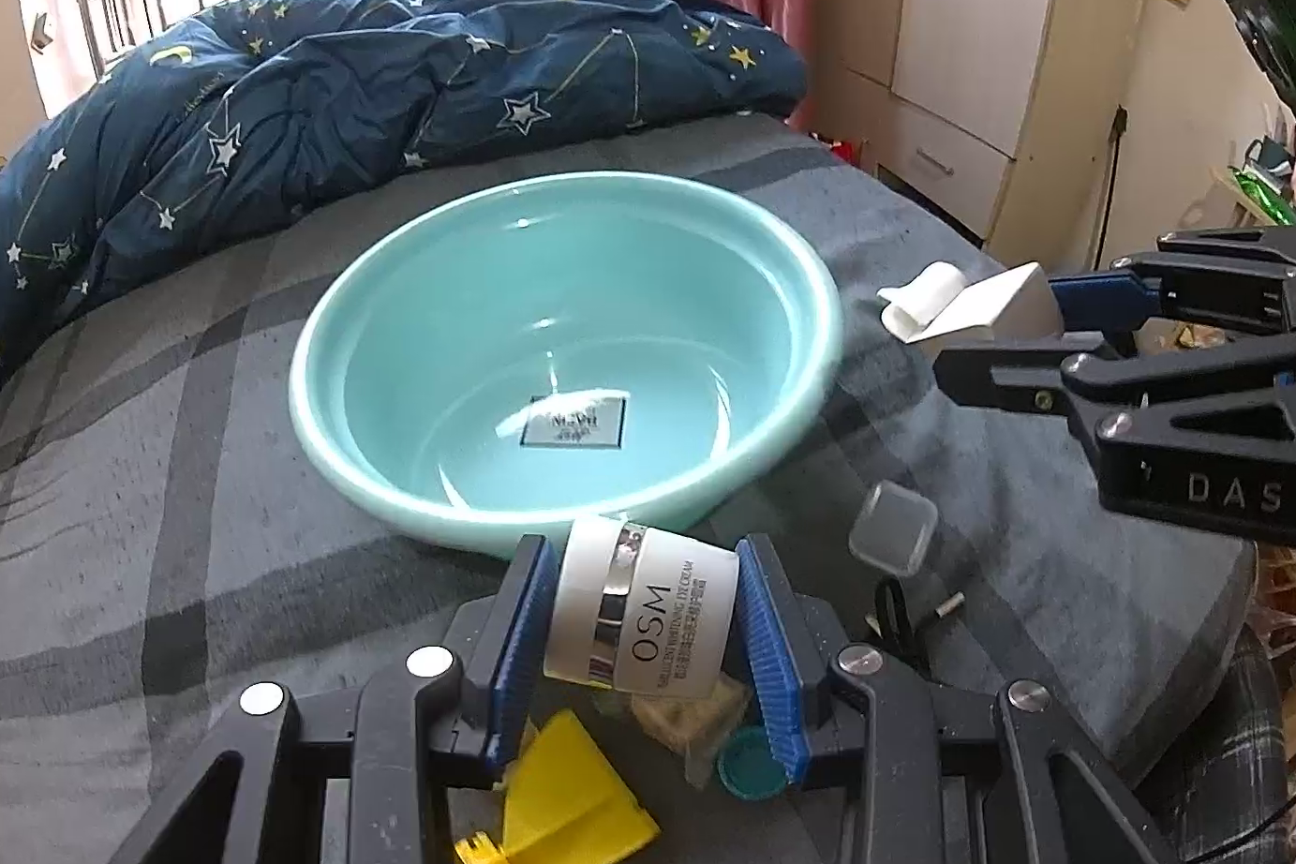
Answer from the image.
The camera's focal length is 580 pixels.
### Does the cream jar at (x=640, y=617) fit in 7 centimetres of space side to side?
Yes

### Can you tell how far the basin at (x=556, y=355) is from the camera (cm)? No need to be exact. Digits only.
38

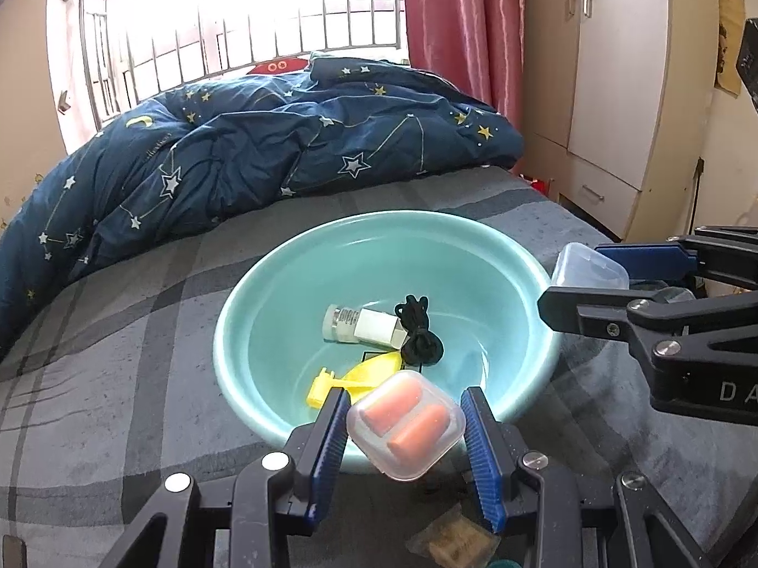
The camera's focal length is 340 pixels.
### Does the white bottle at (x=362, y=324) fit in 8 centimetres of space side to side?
Yes

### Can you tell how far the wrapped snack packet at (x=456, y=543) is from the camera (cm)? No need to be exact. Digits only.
18

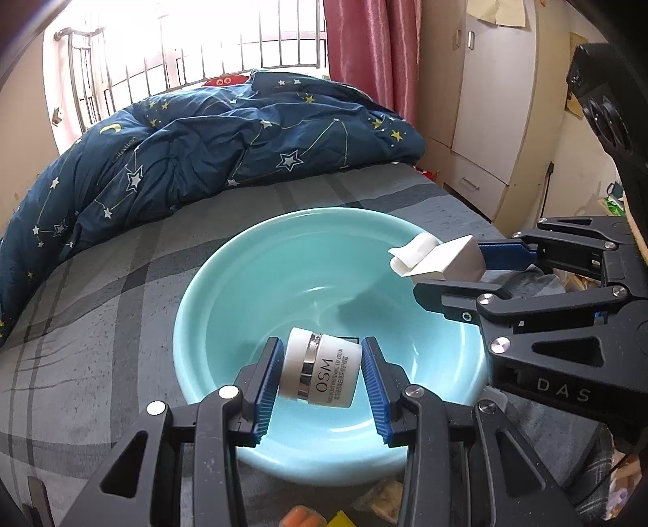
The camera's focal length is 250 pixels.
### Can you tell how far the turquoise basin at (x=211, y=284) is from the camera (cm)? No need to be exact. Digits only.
23

